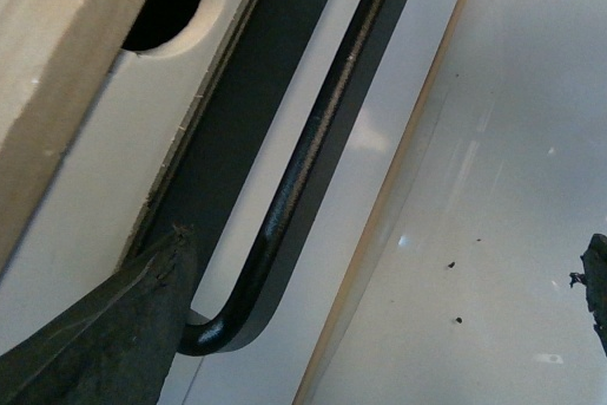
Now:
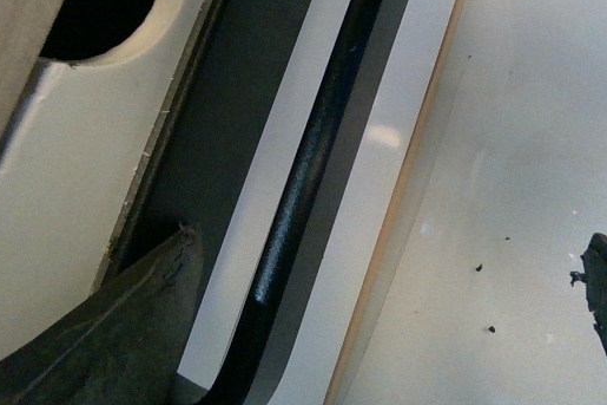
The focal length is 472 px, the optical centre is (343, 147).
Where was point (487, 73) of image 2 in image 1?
[471, 91]
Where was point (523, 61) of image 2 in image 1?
[505, 83]
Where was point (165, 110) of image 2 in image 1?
[199, 95]
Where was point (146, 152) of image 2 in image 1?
[182, 127]
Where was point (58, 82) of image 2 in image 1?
[128, 65]
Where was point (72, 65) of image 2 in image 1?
[138, 54]
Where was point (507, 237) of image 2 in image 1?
[479, 239]
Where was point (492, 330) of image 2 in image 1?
[459, 320]
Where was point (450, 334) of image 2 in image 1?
[422, 323]
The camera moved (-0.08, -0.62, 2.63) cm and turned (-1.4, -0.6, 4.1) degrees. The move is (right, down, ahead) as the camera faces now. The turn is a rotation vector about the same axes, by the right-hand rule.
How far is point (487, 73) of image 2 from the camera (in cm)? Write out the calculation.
Same point in image 1: (471, 91)
Lens distortion: small
With the camera's turn undone = (471, 91) rotated by (1.4, 0.6, -4.1) degrees = (472, 70)
Disparity in x = 472 - 487 = -15 px
Pixels from centre = 472 - 343 = 129 px
Depth = (focal length * move right - pixels from centre * move ahead) / disparity = (472 * (-0.08) - 129 * 2.63) / (-15) = (-37.76 - 339.27) / (-15) = -377.03 / (-15) = 25.1 cm
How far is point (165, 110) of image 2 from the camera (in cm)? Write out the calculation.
Same point in image 1: (199, 95)
Lens distortion: small
With the camera's turn undone = (199, 95) rotated by (1.4, 0.6, -4.1) degrees = (200, 94)
Disparity in x = 200 - 165 = 35 px
Pixels from centre = 200 - 343 = -143 px
Depth = (focal length * move right - pixels from centre * move ahead) / disparity = (472 * (-0.08) - (-143) * 2.63) / 35 = (-37.76 - (-376.09)) / 35 = 338.33 / 35 = 9.7 cm
